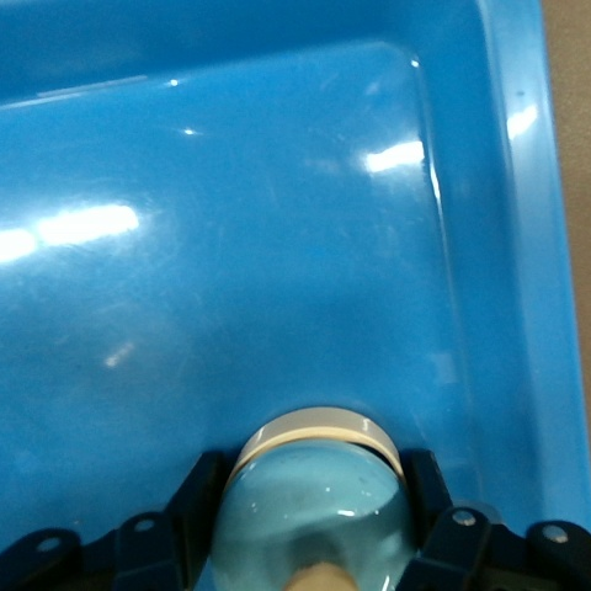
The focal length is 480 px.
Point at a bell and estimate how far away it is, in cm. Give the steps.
Position in the image: (314, 505)
Edges: (222, 499), (408, 499)
Size in pixels = 408 - 222 = 186 px
Real size ≈ 5.2 cm
Distance = focal length · real size / size in pixels = 480 · 5.2 / 186 = 13.4 cm
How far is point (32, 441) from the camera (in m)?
0.15
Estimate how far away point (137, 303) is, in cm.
14.6
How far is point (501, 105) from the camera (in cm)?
11.3
